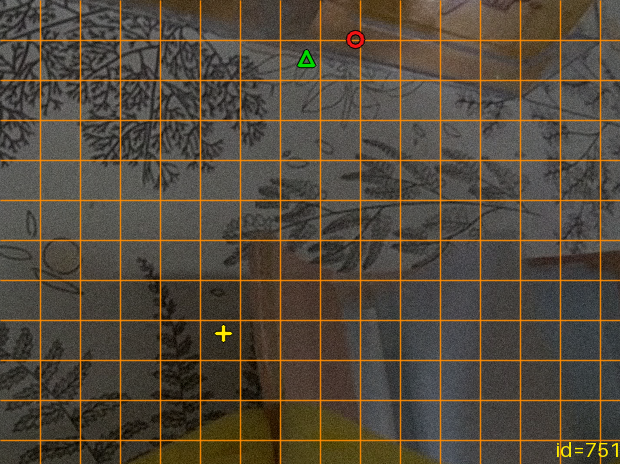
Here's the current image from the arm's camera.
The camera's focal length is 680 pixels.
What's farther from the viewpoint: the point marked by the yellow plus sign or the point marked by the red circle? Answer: In this photo, of the point marked by the yellow plus sign and the point marked by the red circle, the more distant one is the point marked by the red circle.
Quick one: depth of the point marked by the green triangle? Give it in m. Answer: Relative to the camera, the point marked by the green triangle sits at a depth of 0.175 m.
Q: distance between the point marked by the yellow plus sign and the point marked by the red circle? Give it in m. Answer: The point marked by the red circle lies at a distance from the point marked by the yellow plus sign of about 0.084 m.
